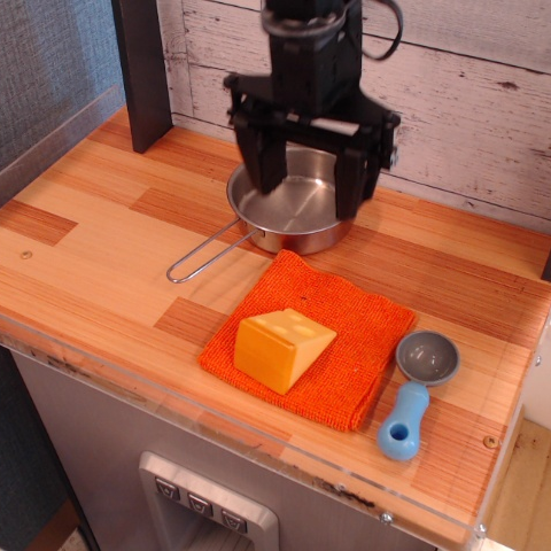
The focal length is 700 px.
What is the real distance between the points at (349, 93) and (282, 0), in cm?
6.4
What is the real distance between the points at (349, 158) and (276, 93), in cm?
5.0
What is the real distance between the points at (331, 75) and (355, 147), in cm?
3.7
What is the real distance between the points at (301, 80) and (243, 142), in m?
0.059
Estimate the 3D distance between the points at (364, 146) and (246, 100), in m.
0.076
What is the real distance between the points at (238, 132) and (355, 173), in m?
0.072
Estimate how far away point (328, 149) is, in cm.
36.8
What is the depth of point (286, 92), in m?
0.350
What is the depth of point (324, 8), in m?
0.315
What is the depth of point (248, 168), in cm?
39.9
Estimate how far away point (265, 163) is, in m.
0.400
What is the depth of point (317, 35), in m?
0.316
